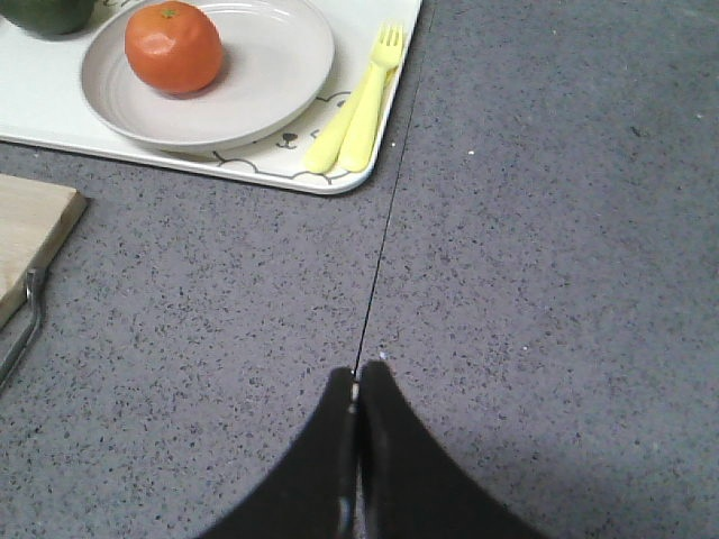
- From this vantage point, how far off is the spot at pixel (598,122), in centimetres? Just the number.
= 42.8
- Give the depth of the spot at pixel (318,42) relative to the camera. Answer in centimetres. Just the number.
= 48.1
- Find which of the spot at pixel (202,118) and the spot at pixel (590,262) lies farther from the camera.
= spot at pixel (202,118)
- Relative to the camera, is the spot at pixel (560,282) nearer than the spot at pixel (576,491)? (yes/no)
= No
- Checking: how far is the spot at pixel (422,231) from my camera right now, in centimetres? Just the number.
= 37.6
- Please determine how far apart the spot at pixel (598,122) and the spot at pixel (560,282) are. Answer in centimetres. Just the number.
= 15.2
